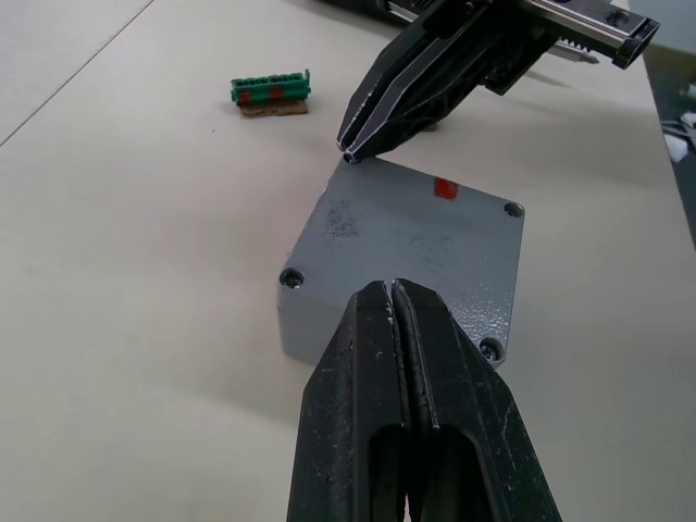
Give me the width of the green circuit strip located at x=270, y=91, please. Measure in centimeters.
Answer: 1.5 centimetres
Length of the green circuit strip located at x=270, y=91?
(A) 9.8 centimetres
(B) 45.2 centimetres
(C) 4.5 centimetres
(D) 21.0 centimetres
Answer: (C)
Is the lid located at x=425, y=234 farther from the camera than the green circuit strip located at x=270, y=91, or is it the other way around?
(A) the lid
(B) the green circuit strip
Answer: (B)
